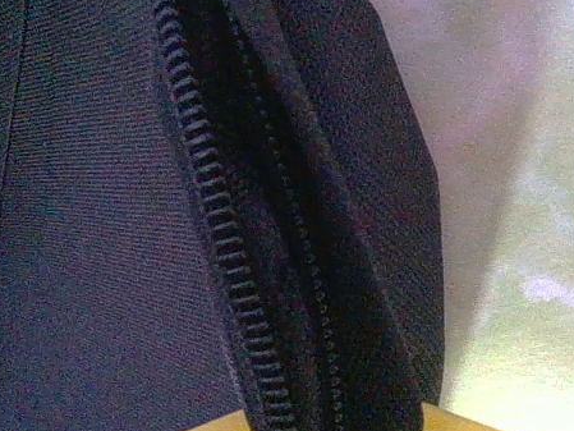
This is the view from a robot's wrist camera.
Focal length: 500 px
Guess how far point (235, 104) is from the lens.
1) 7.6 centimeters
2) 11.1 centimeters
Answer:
1
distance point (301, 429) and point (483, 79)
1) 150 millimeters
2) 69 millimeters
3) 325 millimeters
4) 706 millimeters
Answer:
2
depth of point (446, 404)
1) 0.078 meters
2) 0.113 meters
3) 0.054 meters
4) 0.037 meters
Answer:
2
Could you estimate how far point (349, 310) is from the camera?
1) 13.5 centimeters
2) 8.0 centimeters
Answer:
2
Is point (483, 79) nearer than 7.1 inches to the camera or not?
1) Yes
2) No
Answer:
1
